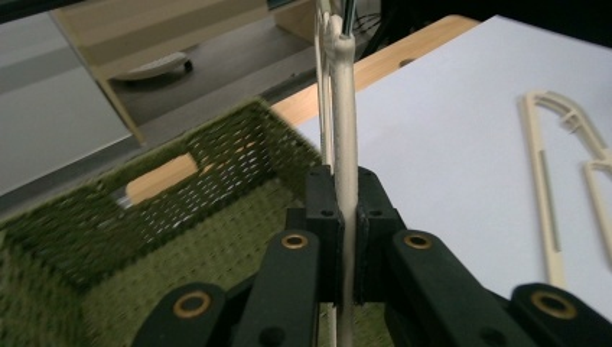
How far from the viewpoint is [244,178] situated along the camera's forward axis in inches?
15.55

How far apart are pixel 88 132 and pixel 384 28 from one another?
1.39 metres

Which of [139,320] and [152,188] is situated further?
[152,188]

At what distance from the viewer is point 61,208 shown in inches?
10.66

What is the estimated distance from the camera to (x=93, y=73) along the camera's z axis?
1159 millimetres

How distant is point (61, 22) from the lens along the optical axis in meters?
1.03

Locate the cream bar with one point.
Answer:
(344, 180)

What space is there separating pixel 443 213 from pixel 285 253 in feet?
1.10

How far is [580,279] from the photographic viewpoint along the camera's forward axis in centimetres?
29.9

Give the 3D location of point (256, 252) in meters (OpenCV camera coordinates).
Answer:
(-0.055, 0.086, 0.344)

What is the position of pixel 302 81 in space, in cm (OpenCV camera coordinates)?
(-2.2, -47.6, 162.6)

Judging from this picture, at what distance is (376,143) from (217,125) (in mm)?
226

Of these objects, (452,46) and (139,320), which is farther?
(452,46)

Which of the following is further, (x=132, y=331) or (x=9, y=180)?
(x=9, y=180)

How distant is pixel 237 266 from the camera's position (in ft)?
1.10

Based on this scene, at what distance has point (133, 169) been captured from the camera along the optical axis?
293mm

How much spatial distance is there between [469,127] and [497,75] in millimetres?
154

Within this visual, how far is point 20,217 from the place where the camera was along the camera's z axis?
256 mm
